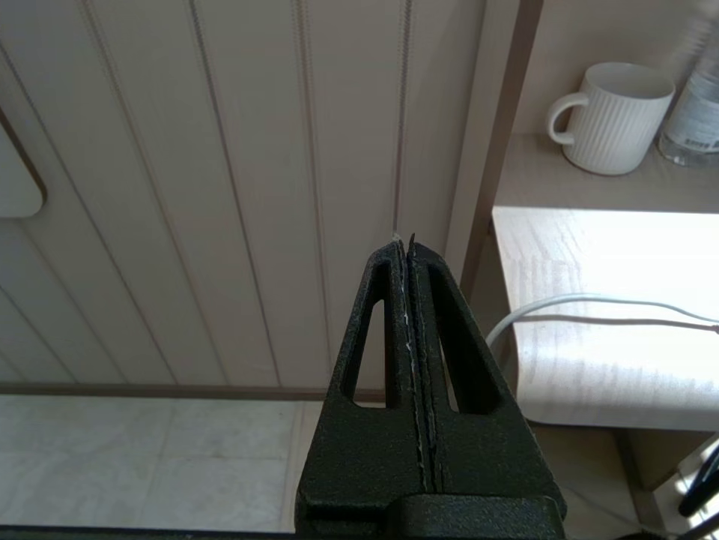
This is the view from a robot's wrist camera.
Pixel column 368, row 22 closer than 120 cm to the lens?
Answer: yep
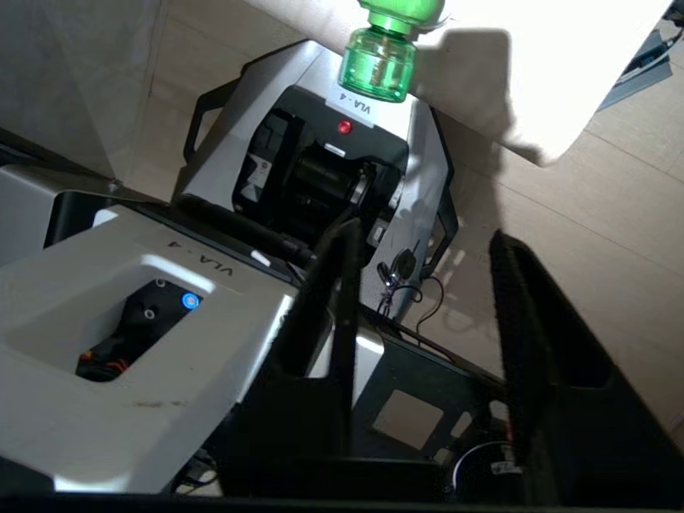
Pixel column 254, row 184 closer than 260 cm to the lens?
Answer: yep
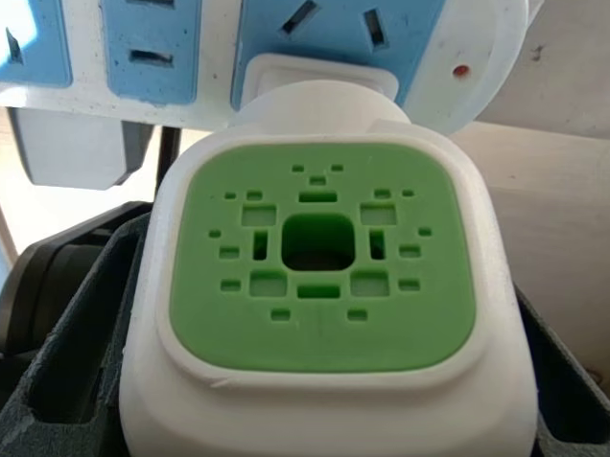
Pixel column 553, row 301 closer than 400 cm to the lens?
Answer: yep
